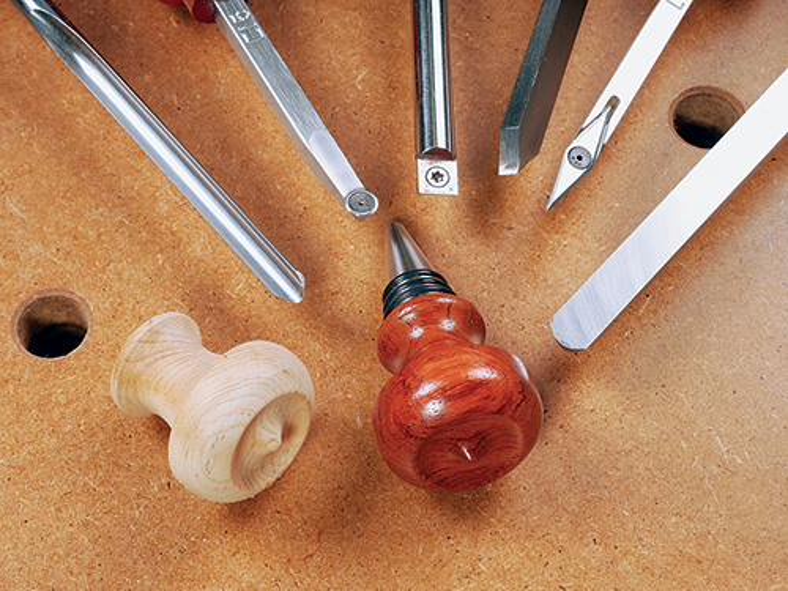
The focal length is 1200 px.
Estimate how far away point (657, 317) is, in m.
0.332
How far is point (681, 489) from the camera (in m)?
0.316
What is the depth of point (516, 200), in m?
0.342
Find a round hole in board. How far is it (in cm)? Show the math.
Location: (51, 323)
Endpoints: (14, 334), (89, 312)
Size in the image = sqrt((89 - 14)**2 + (334 - 312)**2) = 78 px
Real size ~ 2.2 cm
Depth = focal length * real size / size in the image = 1200 * 2.2 / 78 = 33.8 cm
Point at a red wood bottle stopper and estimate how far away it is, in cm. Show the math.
Location: (445, 382)
Endpoints: (391, 224), (479, 486)
Size in the image = sqrt((479 - 391)**2 + (486 - 224)**2) = 276 px
Real size ~ 6.5 cm
Depth = focal length * real size / size in the image = 1200 * 6.5 / 276 = 28.3 cm
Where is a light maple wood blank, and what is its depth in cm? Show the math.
Location: (216, 405)
Endpoints: (126, 344), (292, 457)
Size in the image = sqrt((292 - 126)**2 + (457 - 344)**2) = 201 px
Real size ~ 4.8 cm
Depth = focal length * real size / size in the image = 1200 * 4.8 / 201 = 28.7 cm
